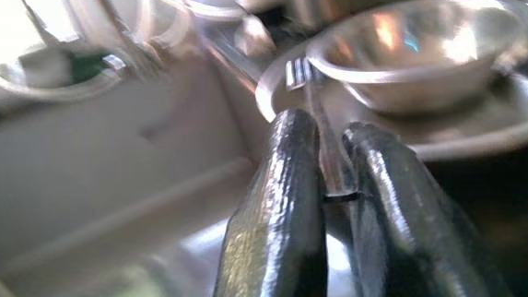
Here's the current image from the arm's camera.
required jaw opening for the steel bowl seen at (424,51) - 10.0cm
